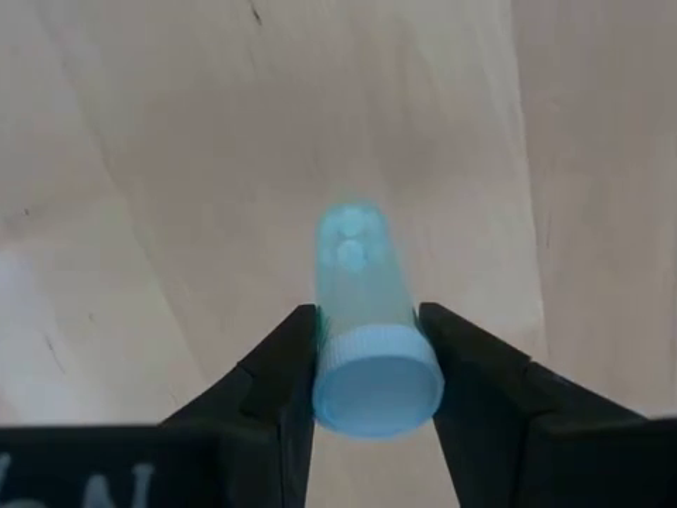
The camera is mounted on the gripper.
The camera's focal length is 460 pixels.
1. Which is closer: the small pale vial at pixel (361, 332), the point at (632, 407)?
the small pale vial at pixel (361, 332)
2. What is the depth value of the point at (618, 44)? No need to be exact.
5 inches
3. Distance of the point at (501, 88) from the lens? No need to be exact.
6 inches
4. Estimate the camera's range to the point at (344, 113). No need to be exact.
6 inches
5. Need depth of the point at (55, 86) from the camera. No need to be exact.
6 inches
